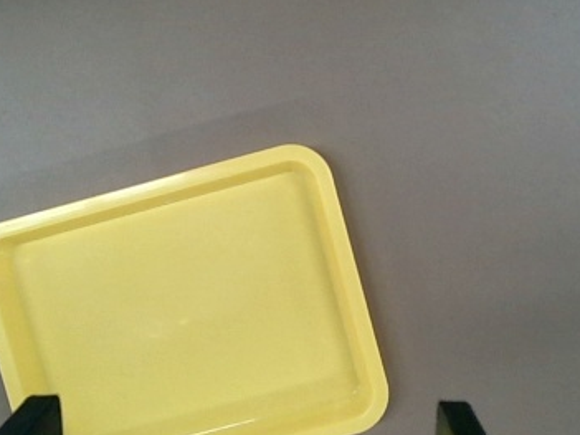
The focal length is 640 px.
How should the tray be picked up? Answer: Grip it by the rim.
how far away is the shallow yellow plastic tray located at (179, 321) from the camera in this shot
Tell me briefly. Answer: Estimated at 60.5 centimetres.
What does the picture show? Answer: A shallow yellow tray with rounded corners lies on a plain grey surface, with dark gripper tips at the bottom edge.
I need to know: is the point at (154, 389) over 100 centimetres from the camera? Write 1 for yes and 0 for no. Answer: 0
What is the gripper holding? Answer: Nothing, it appears empty.
